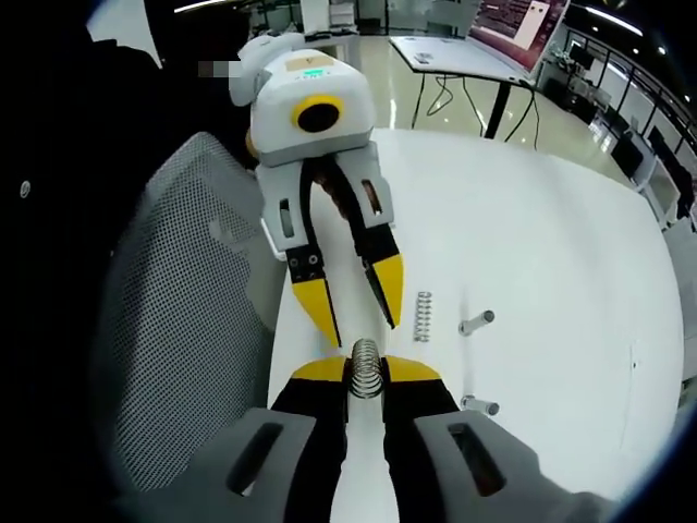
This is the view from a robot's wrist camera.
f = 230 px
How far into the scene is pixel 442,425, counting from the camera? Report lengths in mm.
49
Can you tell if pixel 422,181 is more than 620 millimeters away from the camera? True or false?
False
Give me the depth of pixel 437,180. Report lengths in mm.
324
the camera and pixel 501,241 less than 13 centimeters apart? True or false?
False
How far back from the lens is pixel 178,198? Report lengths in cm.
15.8
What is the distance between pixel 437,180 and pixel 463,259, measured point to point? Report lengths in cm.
13.8
